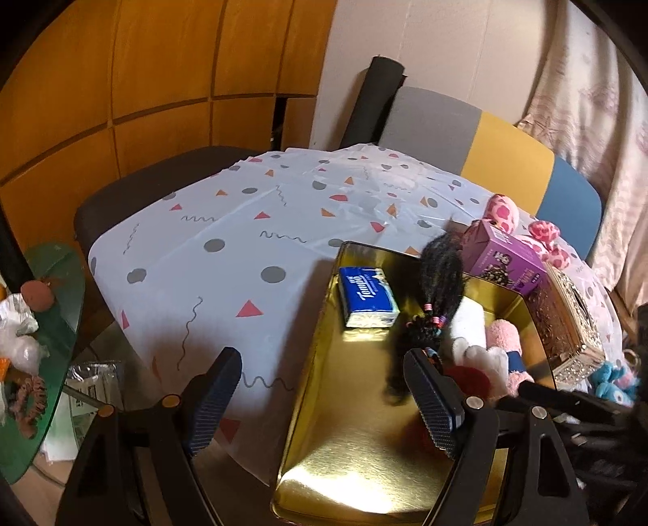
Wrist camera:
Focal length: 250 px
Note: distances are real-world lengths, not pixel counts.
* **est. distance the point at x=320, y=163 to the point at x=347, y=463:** 63.4 cm.
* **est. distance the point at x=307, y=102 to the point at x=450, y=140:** 79.1 cm.
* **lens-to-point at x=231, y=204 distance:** 41.2 cm.
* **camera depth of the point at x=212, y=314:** 24.4 cm.
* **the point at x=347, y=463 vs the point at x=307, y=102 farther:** The point at x=307, y=102.
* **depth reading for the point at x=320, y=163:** 60.1 cm.
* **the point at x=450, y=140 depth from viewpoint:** 79.1 cm.
